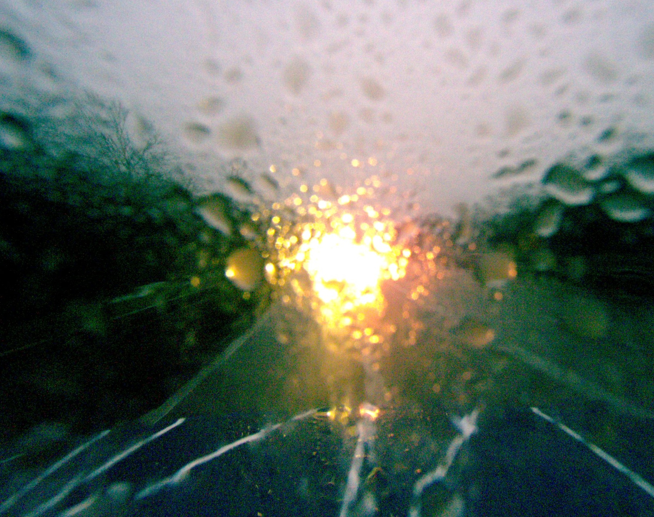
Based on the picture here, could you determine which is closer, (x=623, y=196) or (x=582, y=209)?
(x=623, y=196)

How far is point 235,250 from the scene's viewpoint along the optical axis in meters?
33.7

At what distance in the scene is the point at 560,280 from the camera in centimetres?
1325

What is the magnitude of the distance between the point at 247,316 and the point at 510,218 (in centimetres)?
4429

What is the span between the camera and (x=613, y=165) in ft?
105

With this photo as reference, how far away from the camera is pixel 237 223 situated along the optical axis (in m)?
41.4

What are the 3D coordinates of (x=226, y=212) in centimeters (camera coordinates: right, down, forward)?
(-1172, -565, 4051)

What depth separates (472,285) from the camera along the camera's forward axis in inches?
520

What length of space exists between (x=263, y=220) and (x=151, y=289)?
3410 centimetres

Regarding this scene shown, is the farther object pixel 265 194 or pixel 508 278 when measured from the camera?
pixel 265 194

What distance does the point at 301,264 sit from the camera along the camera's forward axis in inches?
936

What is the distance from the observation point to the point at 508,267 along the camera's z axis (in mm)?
17664

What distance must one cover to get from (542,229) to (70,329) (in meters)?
58.2

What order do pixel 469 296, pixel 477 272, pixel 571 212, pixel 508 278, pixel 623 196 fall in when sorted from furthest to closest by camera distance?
1. pixel 571 212
2. pixel 623 196
3. pixel 477 272
4. pixel 508 278
5. pixel 469 296

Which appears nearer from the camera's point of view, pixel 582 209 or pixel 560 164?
pixel 560 164

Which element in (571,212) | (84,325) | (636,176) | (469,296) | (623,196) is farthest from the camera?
(571,212)

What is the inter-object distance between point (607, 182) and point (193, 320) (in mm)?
46818

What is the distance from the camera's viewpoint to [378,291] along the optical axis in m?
11.4

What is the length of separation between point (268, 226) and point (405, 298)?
129 ft

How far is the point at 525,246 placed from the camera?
40.9m

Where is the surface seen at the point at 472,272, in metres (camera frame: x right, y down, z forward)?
(9.95, 0.96, 20.45)

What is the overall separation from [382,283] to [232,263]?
19988 mm

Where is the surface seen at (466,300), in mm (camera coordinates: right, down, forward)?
(4342, 1286, 9339)
